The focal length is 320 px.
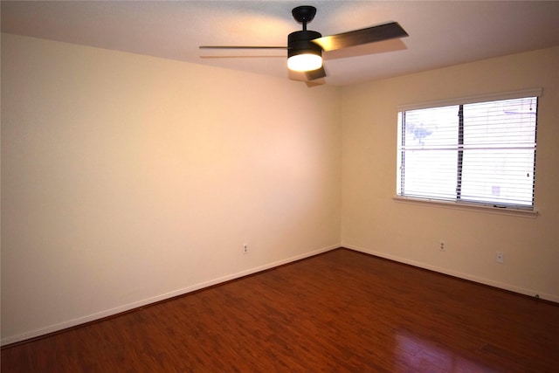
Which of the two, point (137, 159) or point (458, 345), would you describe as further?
point (137, 159)

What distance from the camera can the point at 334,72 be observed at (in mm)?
3863

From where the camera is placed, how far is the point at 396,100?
425cm

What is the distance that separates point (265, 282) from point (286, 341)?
4.00 ft

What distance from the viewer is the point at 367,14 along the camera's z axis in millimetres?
2217

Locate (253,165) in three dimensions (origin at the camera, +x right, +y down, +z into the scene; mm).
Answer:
(-320, -260, 3951)

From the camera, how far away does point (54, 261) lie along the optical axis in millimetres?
2736

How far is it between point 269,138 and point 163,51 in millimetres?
1600

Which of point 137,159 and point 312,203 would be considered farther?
point 312,203

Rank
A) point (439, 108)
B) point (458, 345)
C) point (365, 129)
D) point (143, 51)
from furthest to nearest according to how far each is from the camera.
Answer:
point (365, 129), point (439, 108), point (143, 51), point (458, 345)

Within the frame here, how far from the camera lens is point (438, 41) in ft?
9.24

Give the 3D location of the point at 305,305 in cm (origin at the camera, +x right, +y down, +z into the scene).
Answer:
(26, 120, 321)

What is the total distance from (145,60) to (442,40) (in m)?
2.74

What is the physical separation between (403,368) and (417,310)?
0.94 metres

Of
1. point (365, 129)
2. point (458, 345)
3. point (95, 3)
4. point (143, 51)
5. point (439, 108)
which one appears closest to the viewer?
point (95, 3)

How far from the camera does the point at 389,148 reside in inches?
173

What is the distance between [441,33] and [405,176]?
6.88ft

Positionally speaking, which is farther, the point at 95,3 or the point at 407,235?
the point at 407,235

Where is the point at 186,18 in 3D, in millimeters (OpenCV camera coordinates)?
(-662, -1193, 2264)

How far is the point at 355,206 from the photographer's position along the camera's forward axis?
4.90 meters

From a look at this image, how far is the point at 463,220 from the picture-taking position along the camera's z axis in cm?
374

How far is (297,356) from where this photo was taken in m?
2.39

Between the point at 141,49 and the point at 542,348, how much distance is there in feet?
13.7
